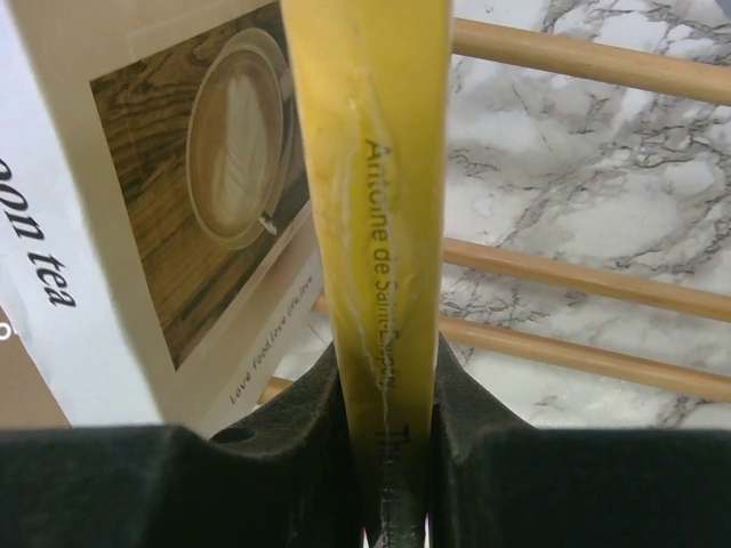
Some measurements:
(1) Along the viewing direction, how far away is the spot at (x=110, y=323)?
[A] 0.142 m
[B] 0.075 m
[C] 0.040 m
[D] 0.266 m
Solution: A
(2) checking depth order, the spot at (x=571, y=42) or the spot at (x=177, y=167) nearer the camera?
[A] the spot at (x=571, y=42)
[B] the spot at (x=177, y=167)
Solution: B
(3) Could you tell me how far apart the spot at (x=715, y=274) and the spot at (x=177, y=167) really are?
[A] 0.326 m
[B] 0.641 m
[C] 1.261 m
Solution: A
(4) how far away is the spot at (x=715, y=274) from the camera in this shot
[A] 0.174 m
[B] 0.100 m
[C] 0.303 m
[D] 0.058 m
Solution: C
